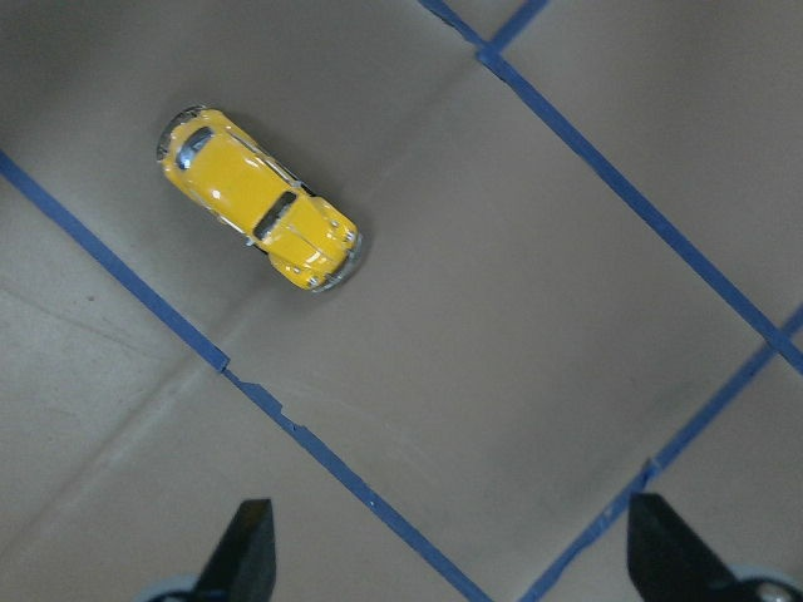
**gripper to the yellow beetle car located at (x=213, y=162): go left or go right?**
Left.

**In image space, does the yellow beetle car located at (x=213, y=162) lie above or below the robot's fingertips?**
Above.

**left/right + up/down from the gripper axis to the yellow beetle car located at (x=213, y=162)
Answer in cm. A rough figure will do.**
Left by 11 centimeters / up by 11 centimeters.

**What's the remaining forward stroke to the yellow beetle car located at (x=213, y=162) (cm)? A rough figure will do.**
16 centimeters.

